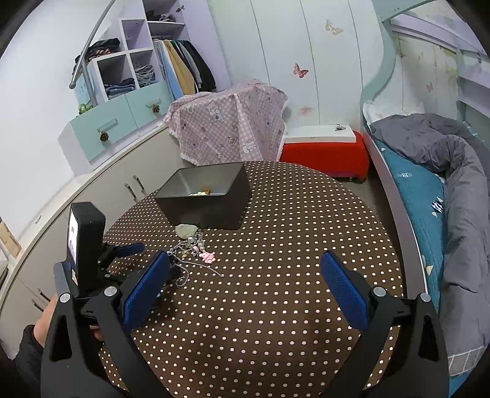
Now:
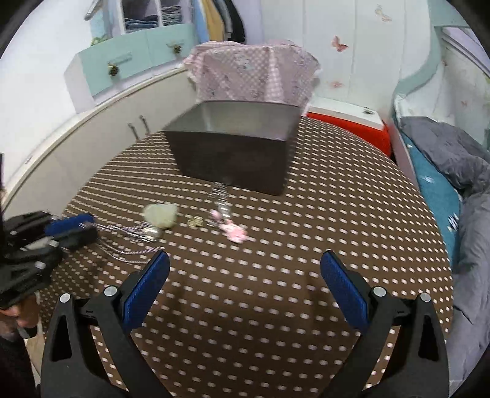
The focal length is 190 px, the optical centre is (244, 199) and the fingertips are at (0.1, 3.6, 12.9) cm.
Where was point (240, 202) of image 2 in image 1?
[211, 238]
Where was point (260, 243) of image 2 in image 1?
[224, 261]
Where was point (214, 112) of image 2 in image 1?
[188, 176]
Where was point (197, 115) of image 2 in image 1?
[177, 179]
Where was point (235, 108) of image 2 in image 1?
[201, 171]
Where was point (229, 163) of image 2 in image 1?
[204, 212]
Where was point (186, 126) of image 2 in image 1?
[169, 193]
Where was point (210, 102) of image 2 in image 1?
[183, 169]
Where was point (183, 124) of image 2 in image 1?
[167, 191]
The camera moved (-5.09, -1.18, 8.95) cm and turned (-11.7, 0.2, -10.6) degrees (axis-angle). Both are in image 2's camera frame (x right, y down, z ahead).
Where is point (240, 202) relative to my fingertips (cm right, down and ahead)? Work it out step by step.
Match in image 1: (211, 238)
Lens distortion: small
With the camera's turn undone = (211, 238) rotated by (11.7, -0.2, 10.6) degrees = (208, 192)
Disparity in x = 208 − 240 = -32 px
Pixels from centre = 208 − 244 = -36 px
Depth = (focal length × move right − pixels from centre × move ahead) / disparity = (190 × (-5.09) − (-36) × 8.95) / (-32) = (-967.1 − (-322.2)) / (-32) = -644.9 / (-32) = 20.2 cm
Right of the camera = (x − centre x) × depth / focal length = (240 − 244) × 20.2 / 190 = -0.4 cm
Down from the camera = (y − centre y) × depth / focal length = (202 − 199) × 20.2 / 190 = 0.3 cm
From the fingertips = (right, down, depth) − fingertips = (-0.4, 0.3, 20.2) − (0.1, 3.6, 12.9) = (-0.5, -3.3, 7.3) cm
Between the fingers? no
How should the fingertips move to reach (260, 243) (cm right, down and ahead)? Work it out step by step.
Match in image 1: (224, 261)
Lens distortion: small
With the camera's turn undone = (224, 261) rotated by (11.7, -0.2, 10.6) degrees = (217, 216)
Disparity in x = 217 − 260 = -43 px
Pixels from centre = 217 − 244 = -27 px
Depth = (focal length × move right − pixels from centre × move ahead) / disparity = (190 × (-5.09) − (-27) × 8.95) / (-43) = (-967.1 − (-241.65)) / (-43) = -725.45 / (-43) = 16.9 cm
Right of the camera = (x − centre x) × depth / focal length = (260 − 244) × 16.9 / 190 = 1.4 cm
Down from the camera = (y − centre y) × depth / focal length = (243 − 199) × 16.9 / 190 = 3.9 cm
From the fingertips = (right, down, depth) − fingertips = (1.4, 3.9, 16.9) − (0.1, 3.6, 12.9) = (1.3, 0.3, 4.0) cm
Between the fingers? no
